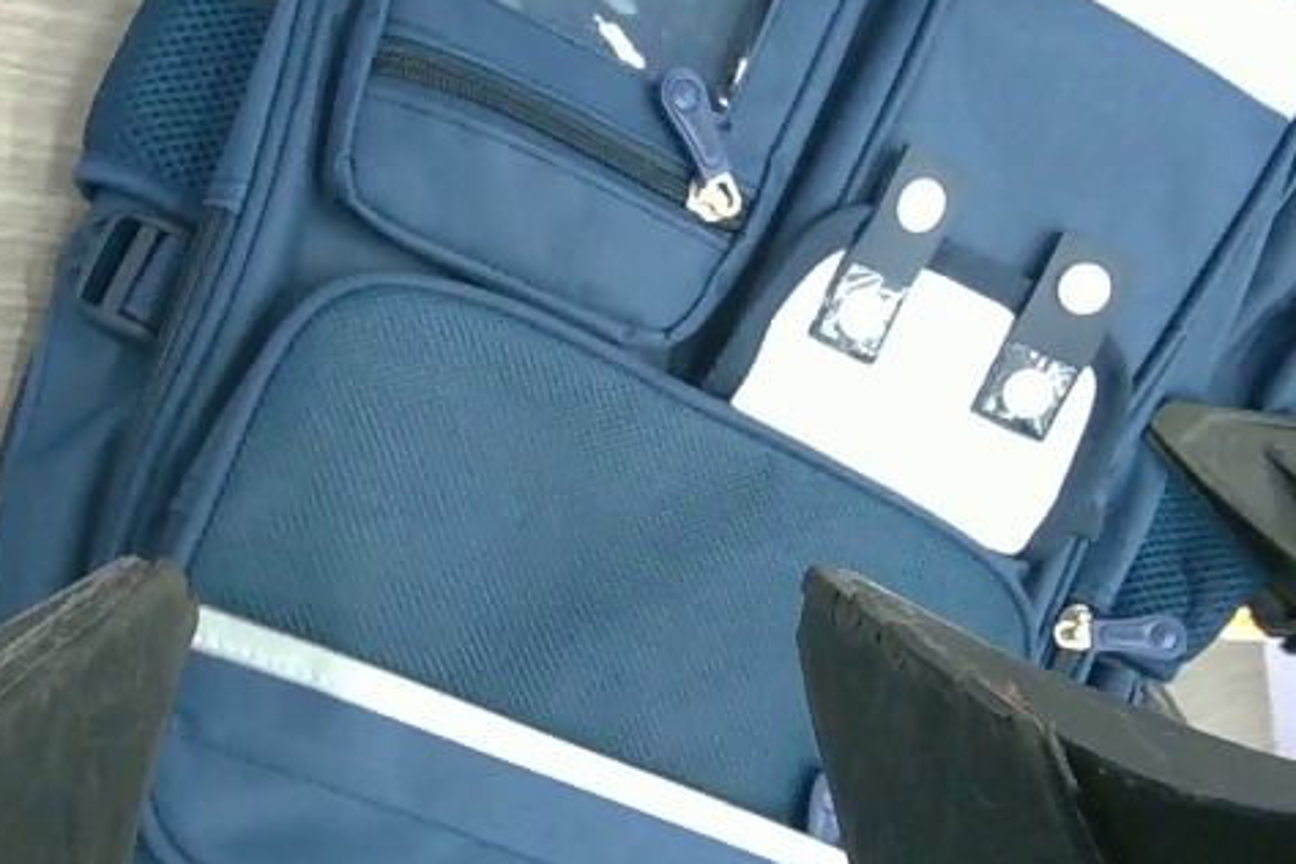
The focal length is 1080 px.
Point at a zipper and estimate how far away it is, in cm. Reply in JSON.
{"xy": [1155, 641], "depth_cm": 34.8}
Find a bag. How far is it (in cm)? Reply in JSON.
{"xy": [638, 211], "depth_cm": 30.4}
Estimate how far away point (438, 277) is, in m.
0.275
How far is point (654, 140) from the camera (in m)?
0.305
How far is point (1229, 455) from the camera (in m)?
0.340
